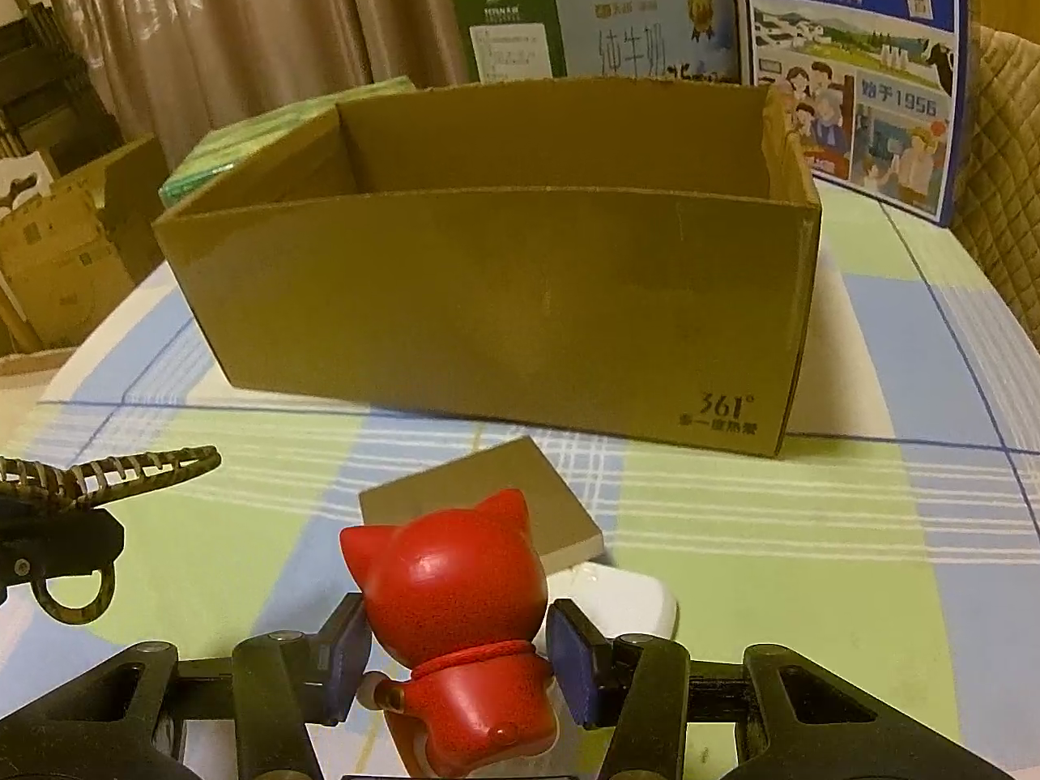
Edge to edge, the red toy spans 3.3 cm.
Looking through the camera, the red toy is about 12.0 cm away.
